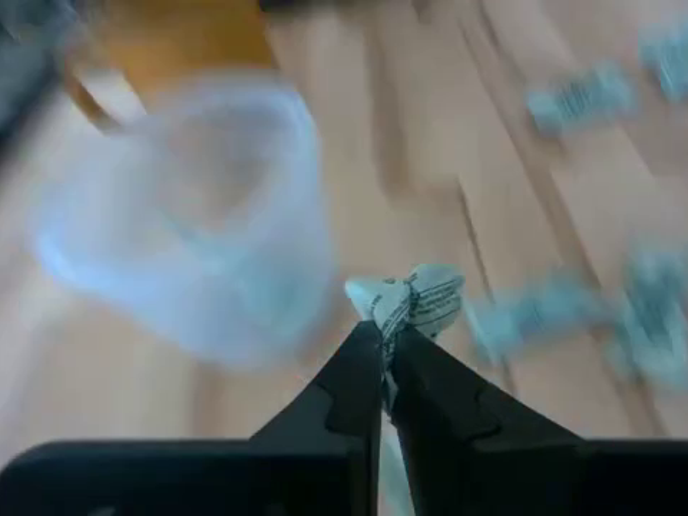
measured depth of point (175, 423): 19.8 centimetres
distance from camera to point (545, 85): 28.3 centimetres
farther one between point (242, 194) and point (545, 420): point (242, 194)
camera-to-point (677, 301) distance: 17.0 centimetres
depth order point (611, 48) vs point (404, 56) - farther: point (404, 56)
d(point (175, 423), point (611, 48)): 32.8 centimetres
